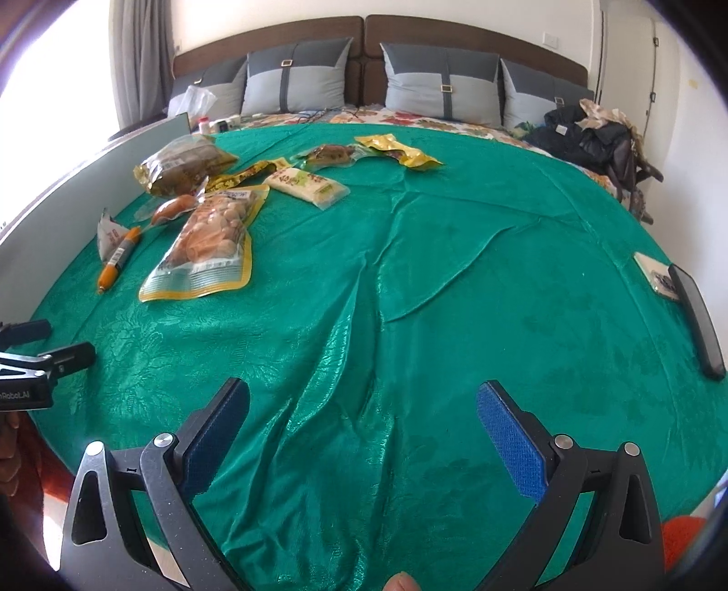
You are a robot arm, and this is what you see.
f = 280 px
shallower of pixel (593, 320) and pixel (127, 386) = pixel (127, 386)
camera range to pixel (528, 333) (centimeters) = 15.3
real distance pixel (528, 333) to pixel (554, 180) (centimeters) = 39.1
